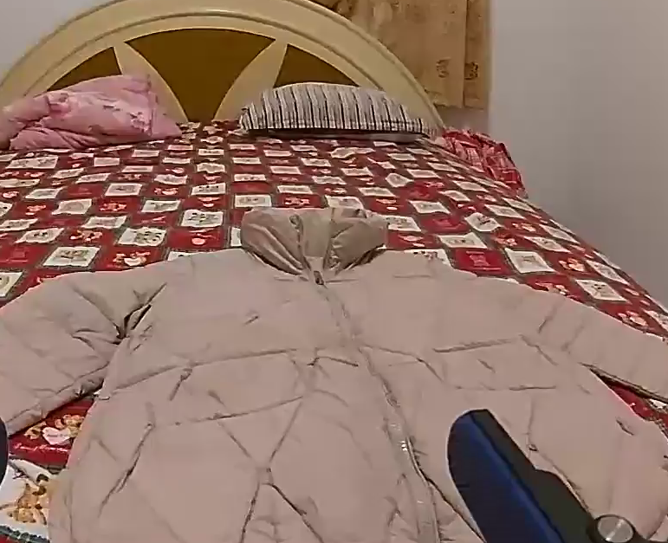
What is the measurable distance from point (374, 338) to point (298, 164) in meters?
0.909

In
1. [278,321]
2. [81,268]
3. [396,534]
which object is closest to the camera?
[396,534]

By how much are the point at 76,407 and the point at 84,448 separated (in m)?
0.112

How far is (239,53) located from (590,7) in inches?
54.55

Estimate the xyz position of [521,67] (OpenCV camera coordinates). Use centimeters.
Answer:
(80.2, -81.4, 201.9)

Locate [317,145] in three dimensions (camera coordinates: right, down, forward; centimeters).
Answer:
(-4.3, -37.4, 157.5)

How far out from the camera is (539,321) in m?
0.577

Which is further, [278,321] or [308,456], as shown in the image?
[278,321]

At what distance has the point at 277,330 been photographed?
19.05 inches

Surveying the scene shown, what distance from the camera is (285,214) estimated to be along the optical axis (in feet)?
2.281

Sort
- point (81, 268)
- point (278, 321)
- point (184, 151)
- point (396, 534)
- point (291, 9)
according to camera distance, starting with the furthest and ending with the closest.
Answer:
point (291, 9) > point (184, 151) > point (81, 268) > point (278, 321) > point (396, 534)

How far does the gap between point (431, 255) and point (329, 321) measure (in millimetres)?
350

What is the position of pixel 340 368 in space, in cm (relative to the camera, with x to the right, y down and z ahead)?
(0.7, 7.9, 43.5)

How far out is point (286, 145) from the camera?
5.011ft

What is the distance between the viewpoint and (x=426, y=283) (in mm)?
641

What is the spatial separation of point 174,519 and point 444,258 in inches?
24.60

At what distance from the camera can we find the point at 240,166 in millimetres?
1256

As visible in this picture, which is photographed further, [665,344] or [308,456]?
[665,344]

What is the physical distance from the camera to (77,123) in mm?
1354

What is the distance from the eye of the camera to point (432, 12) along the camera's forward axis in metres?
1.847

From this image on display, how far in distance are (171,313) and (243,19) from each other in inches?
59.87

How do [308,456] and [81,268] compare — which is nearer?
[308,456]

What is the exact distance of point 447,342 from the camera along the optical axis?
480mm
